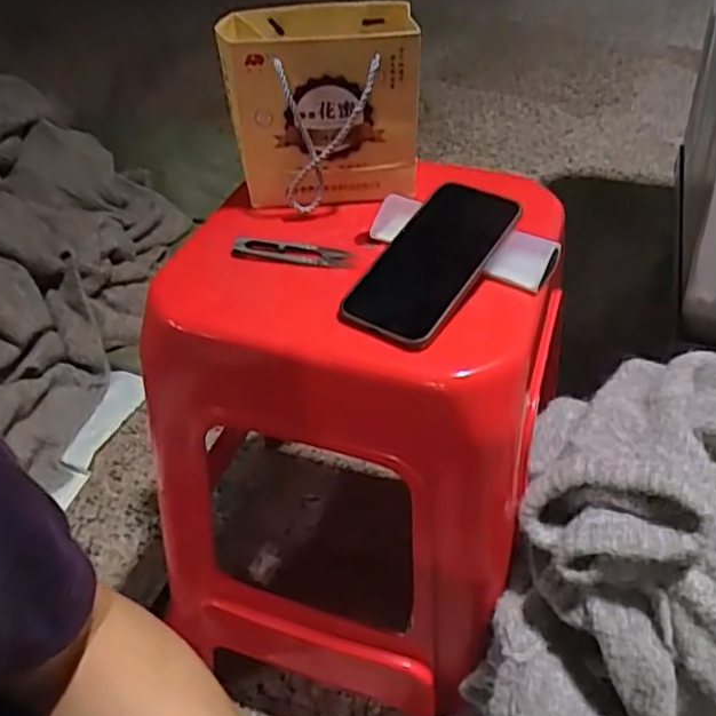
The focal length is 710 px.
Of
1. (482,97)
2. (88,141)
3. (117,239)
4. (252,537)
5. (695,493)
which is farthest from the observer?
(482,97)

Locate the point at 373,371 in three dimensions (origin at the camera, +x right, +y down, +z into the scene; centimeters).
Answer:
(1.1, 0.9, 48.7)

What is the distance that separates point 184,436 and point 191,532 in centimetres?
11.3

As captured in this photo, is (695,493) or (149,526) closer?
(695,493)

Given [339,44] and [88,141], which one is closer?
[339,44]

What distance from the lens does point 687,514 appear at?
1.692 ft

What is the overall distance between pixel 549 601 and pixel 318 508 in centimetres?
44.9

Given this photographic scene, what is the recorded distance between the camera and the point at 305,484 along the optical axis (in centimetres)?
99.7

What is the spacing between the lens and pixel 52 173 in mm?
1276

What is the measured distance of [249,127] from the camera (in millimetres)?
578

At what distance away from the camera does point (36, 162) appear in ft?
4.163

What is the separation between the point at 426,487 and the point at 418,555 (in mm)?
76

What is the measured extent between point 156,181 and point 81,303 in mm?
381

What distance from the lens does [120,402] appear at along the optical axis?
1103 millimetres

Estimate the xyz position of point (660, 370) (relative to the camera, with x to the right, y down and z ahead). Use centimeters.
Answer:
(27.1, 1.1, 63.8)

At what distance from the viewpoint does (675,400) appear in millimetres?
579

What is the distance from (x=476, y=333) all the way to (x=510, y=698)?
0.298 m

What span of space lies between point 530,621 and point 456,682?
4.83 inches

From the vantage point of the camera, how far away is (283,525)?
3.125ft

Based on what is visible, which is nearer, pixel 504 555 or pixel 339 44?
pixel 339 44

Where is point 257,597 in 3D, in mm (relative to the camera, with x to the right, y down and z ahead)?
(-96, 229, 688)

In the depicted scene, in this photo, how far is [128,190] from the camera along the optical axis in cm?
138.2

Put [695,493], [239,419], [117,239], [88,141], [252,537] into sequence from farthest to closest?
1. [88,141]
2. [117,239]
3. [252,537]
4. [239,419]
5. [695,493]
